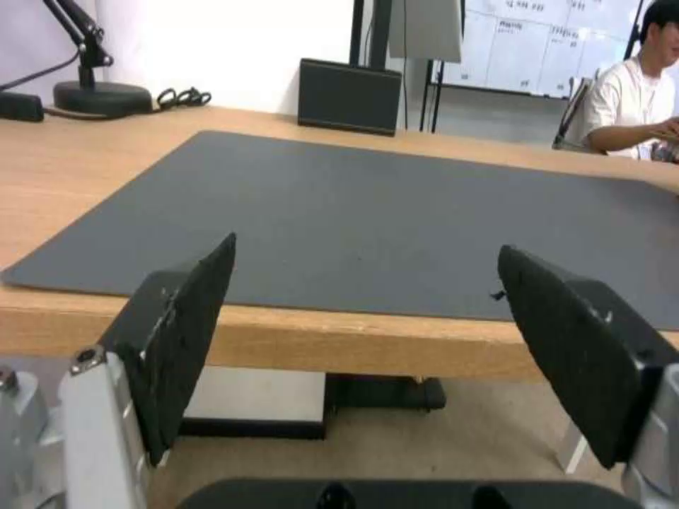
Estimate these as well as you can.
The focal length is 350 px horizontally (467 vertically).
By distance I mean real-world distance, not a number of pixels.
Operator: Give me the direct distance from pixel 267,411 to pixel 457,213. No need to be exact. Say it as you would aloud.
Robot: nine hundred forty-eight millimetres
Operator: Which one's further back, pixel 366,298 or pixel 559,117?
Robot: pixel 559,117
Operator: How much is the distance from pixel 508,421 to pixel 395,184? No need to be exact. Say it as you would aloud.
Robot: one thousand one hundred sixty millimetres
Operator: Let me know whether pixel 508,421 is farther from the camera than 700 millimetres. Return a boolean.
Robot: true
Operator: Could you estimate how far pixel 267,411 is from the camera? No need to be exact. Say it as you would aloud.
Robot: one thousand one hundred twenty-eight millimetres
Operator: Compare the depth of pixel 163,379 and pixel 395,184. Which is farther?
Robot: pixel 395,184
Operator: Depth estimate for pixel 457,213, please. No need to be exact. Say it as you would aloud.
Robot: three hundred sixty-three millimetres
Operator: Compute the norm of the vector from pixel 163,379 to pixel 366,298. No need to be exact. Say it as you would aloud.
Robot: one hundred forty-nine millimetres
